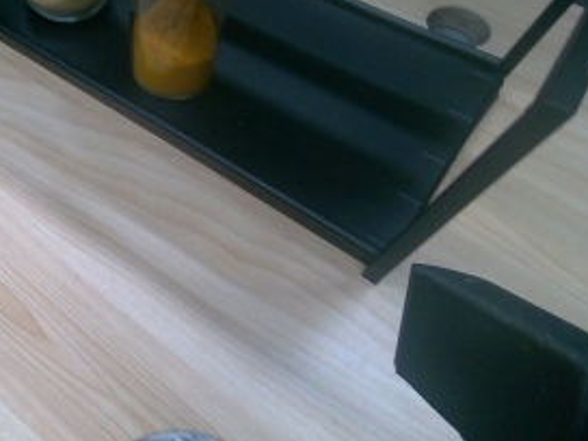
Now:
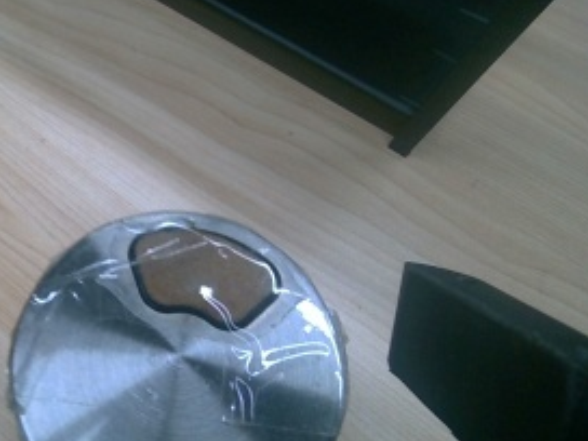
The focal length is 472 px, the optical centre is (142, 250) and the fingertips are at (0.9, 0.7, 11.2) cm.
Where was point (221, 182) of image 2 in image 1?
[222, 312]
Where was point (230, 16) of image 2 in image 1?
[228, 162]
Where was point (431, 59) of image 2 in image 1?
[393, 199]
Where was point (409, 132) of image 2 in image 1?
[380, 264]
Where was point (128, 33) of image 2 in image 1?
[145, 175]
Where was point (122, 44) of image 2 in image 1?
[139, 185]
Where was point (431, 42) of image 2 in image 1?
[395, 184]
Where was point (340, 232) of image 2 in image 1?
[320, 354]
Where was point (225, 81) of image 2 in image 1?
[225, 217]
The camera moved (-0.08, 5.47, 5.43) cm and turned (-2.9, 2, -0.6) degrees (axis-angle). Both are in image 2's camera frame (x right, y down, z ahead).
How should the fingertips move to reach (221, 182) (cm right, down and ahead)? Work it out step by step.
In image 1: (222, 312)
Lens distortion: small
Without the rotation = (222, 312) rotated by (2.9, -2, 0.6) degrees = (204, 288)
Shift in y = 288 − 182 = 106 px
Pixels from centre = 288 − 250 = 38 px
Depth = (focal length × move down − pixels from centre × move ahead) / shift = (472 × 5.47 − 38 × 5.43) / 106 = (2581.84 − 206.34) / 106 = 2375.5 / 106 = 22.4 cm
Right of the camera = (x − centre x) × depth / focal length = (221 − 142) × 22.4 / 472 = 3.7 cm
Down from the camera = (y − centre y) × depth / focal length = (182 − 250) × 22.4 / 472 = -3.2 cm
Offset = (right, down, depth) − fingertips = (3.7, -3.2, 22.4) − (0.9, 0.7, 11.2) = (2.8, -3.9, 11.2) cm
Between the fingers? no
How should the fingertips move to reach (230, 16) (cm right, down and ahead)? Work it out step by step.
In image 1: (228, 162)
Lens distortion: small
Without the rotation = (228, 162) rotated by (2.9, -2, 0.6) degrees = (213, 138)
Shift in y = 138 − 16 = 122 px
Pixels from centre = 138 − 250 = -112 px
Depth = (focal length × move down − pixels from centre × move ahead) / shift = (472 × 5.47 − (-112) × 5.43) / 122 = (2581.84 − (-608.16)) / 122 = 3190 / 122 = 26.1 cm
Right of the camera ≈ 4.9 cm
Down from the camera ≈ -13.1 cm
Offset = (right, down, depth) − fingertips = (4.9, -13.1, 26.1) − (0.9, 0.7, 11.2) = (4.0, -13.8, 14.9) cm
Between the fingers? no
